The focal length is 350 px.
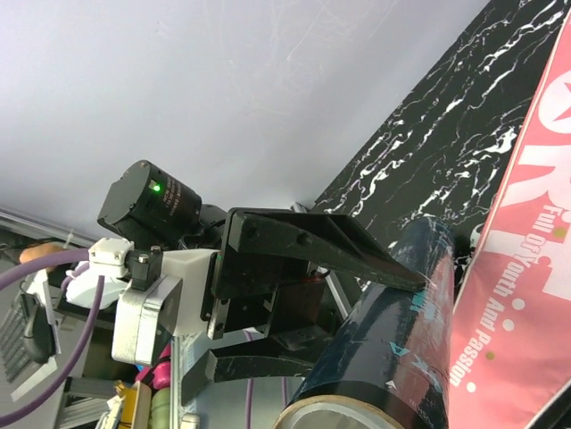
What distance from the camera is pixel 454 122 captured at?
417mm

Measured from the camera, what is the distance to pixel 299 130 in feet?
1.86

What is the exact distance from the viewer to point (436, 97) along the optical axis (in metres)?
0.44

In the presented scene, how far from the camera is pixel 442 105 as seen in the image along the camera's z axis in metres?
0.44
